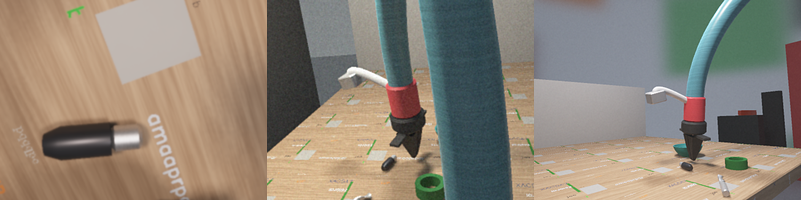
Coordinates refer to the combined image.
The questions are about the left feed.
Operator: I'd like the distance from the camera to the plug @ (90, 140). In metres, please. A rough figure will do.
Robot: 0.14 m.
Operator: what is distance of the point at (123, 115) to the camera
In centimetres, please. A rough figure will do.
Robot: 16 cm.
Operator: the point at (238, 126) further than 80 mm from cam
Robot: Yes.
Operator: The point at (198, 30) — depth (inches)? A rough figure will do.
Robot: 6 in.
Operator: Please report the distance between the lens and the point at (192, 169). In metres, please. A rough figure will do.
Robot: 0.17 m.
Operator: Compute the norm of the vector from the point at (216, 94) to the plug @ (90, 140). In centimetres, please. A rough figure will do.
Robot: 6 cm.
